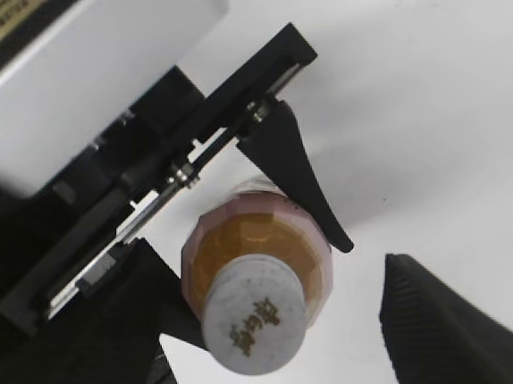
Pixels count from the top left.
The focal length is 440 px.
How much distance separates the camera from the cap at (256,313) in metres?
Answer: 0.121
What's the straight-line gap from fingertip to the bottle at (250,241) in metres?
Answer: 0.041
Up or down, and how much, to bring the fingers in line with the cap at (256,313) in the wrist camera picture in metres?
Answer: down 0.006
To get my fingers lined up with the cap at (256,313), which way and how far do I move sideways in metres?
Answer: left 0.005
